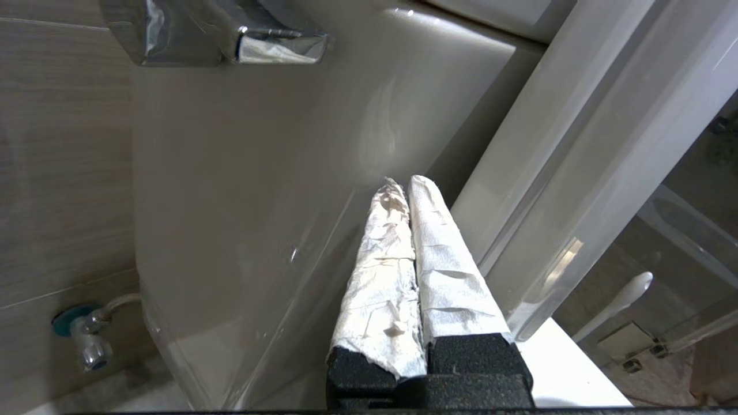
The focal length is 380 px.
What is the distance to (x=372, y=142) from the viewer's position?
0.140 metres

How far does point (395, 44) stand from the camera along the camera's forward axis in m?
0.118

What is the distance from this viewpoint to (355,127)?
0.137 m

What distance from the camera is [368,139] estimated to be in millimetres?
139

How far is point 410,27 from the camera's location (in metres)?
0.118
